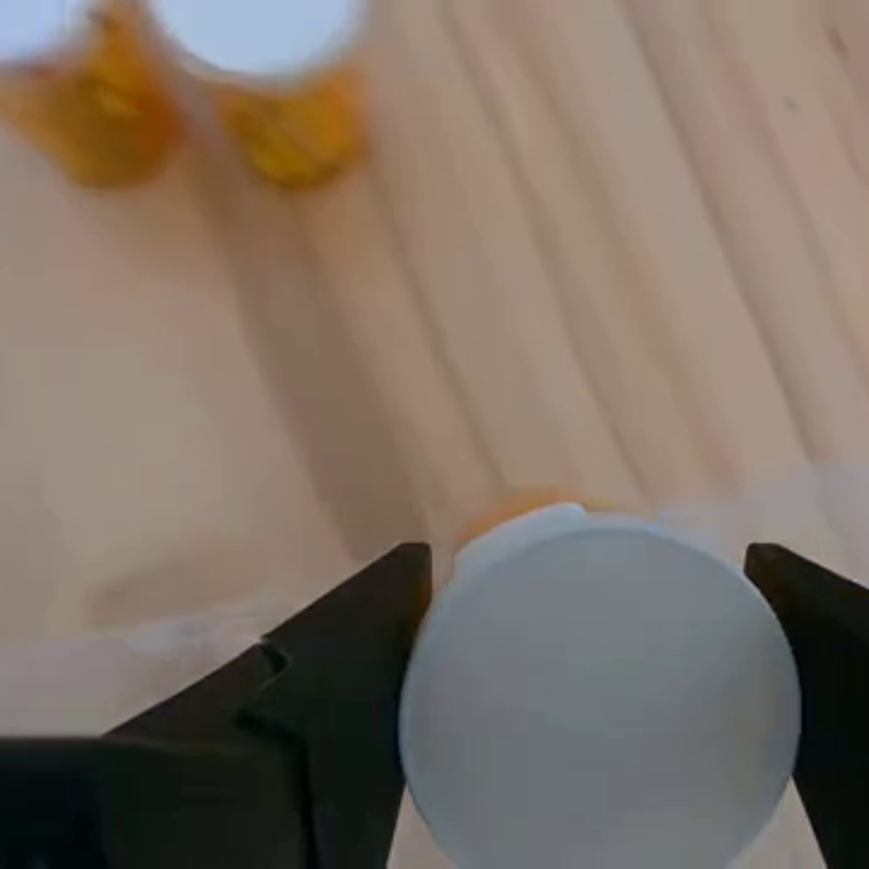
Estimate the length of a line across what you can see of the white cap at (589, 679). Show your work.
True size ≈ 4.2 cm
Edge pixels: (406, 679), (797, 679)
Size in the image = 797 − 406 = 391 px
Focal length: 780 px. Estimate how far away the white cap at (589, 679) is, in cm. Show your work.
Distance = focal length × true size / size in the image = 780 × 4.2 / 391 = 8.4 cm
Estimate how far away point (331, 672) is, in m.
0.07
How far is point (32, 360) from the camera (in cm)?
21.7
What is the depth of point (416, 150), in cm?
24.1
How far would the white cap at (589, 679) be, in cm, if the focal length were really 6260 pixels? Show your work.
Distance = focal length × true size / size in the image = 6260 × 4.2 / 391 = 67.2 cm
